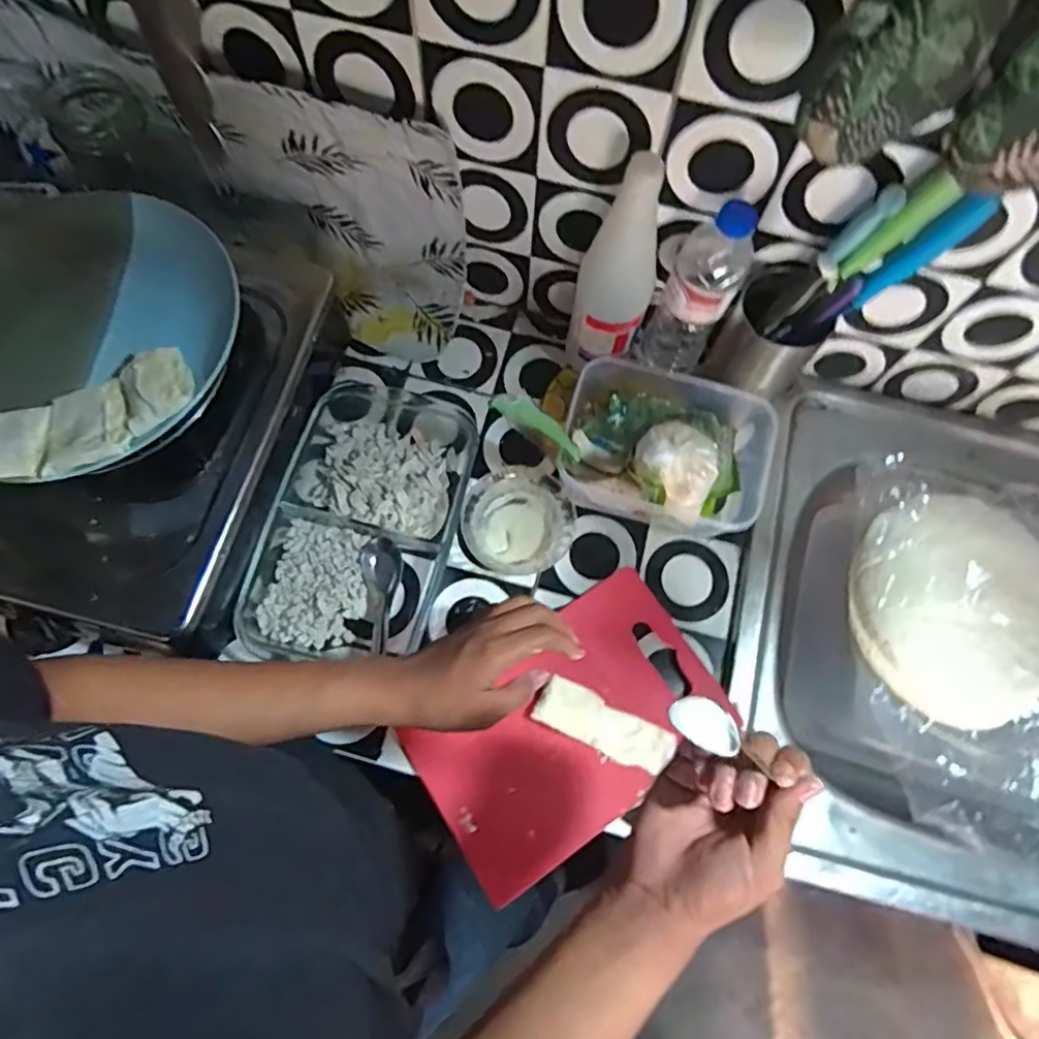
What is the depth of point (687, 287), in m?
0.58
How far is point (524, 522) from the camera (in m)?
0.62
